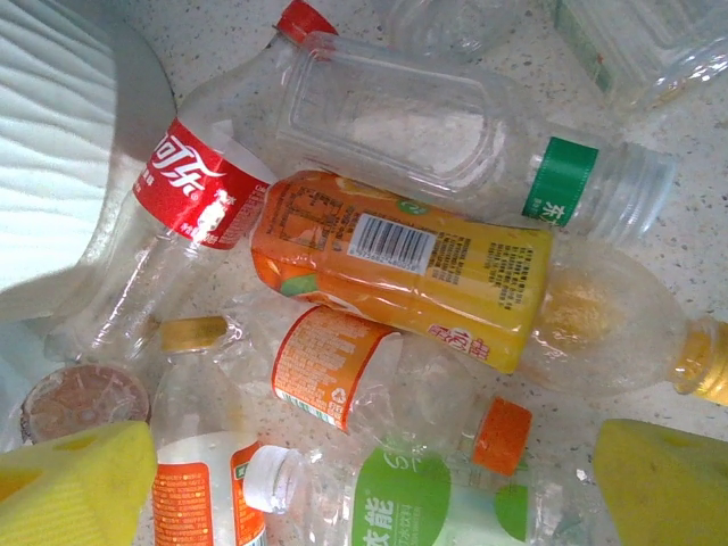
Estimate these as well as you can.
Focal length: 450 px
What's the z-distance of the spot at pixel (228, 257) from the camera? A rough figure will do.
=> 28cm
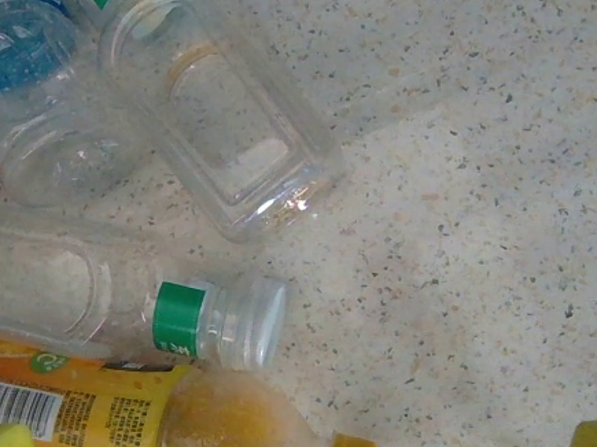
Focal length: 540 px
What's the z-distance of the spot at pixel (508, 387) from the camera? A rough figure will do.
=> 23cm
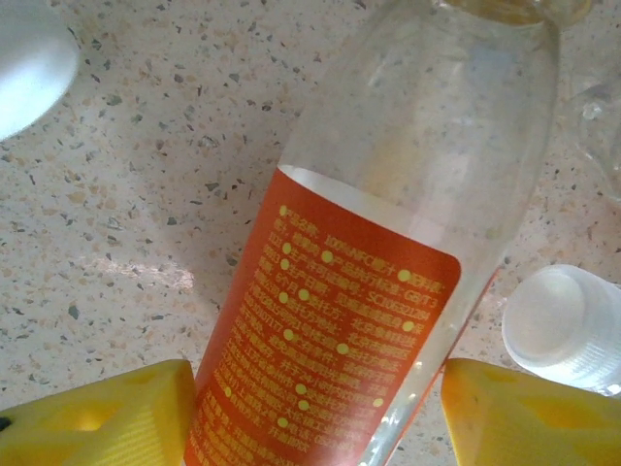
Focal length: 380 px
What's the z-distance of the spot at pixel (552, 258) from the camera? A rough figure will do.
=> 13cm
